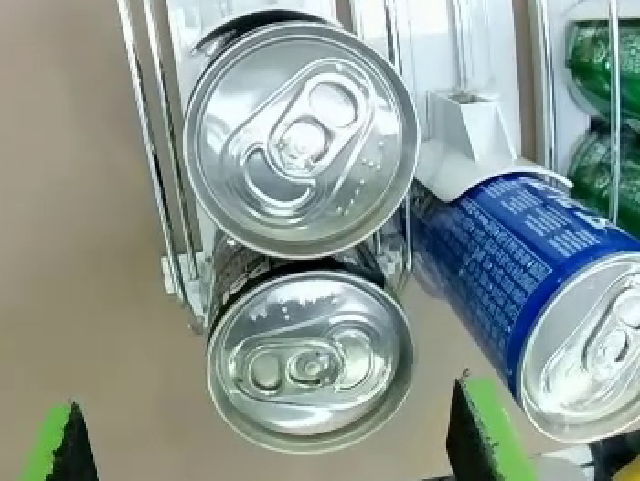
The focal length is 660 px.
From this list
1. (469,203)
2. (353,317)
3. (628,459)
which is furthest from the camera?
(628,459)

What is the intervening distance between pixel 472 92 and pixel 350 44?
13.7 cm

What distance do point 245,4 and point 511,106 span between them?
12.1 cm

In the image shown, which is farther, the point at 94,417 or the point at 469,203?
the point at 94,417

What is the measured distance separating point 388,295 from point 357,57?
0.180 feet

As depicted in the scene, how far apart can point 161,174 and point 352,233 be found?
0.455 ft

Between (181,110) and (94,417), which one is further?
(94,417)

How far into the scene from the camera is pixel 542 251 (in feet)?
0.52

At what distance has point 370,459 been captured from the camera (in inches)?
12.91

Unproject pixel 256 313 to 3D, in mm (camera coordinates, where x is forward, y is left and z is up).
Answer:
(155, 15, -17)

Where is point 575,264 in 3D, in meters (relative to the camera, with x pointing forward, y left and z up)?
(0.146, -0.059, -0.006)

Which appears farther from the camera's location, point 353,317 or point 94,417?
point 94,417

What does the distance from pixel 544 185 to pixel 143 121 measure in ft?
0.49

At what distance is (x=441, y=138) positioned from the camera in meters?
0.25

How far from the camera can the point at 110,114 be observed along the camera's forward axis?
25.4 cm

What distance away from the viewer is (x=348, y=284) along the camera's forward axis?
6.12 inches

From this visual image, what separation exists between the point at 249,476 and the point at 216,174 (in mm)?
225

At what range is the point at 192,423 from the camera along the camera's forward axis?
12.08 inches

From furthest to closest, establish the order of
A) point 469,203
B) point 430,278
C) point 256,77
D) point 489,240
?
point 430,278, point 469,203, point 489,240, point 256,77

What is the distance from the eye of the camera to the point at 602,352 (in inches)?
5.91

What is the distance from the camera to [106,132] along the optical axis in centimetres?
25.6

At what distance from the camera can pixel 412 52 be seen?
257 millimetres

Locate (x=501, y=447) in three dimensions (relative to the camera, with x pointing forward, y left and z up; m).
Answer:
(0.118, -0.035, -0.039)
